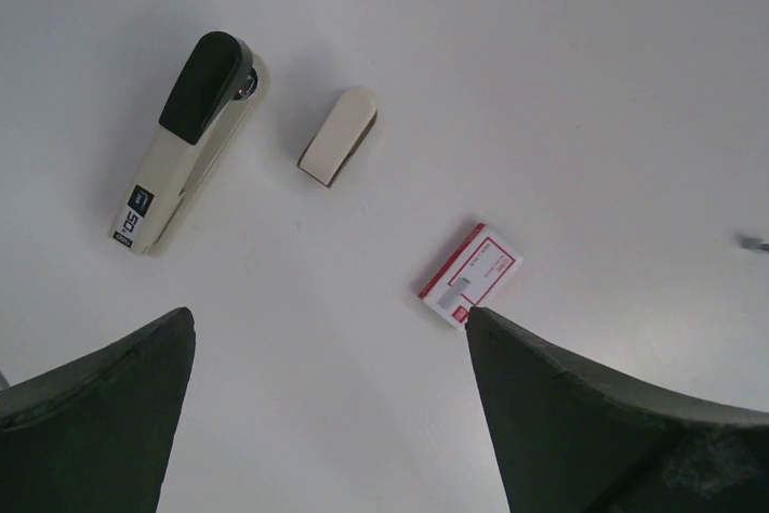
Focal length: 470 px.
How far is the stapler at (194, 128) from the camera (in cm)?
28.4
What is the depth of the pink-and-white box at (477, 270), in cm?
32.5
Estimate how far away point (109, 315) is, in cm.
33.1
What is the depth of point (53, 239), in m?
0.32
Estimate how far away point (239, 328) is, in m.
0.33
